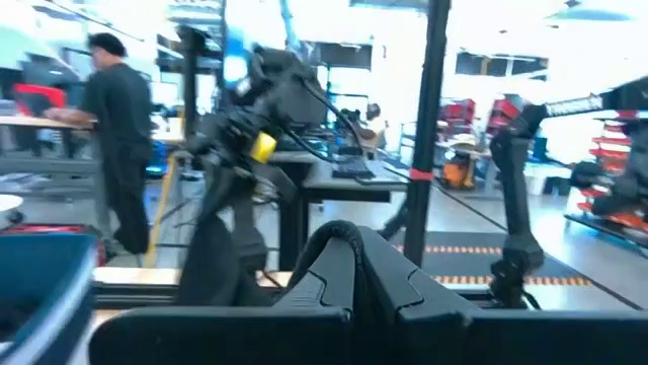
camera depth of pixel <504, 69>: 4.47 m.
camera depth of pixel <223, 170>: 0.43 m.
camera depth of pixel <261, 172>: 0.42 m.
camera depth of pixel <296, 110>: 0.41 m.
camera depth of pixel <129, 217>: 2.19 m.
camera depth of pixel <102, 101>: 2.07 m.
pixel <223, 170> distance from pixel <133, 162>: 2.07 m.
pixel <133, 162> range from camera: 2.15 m.
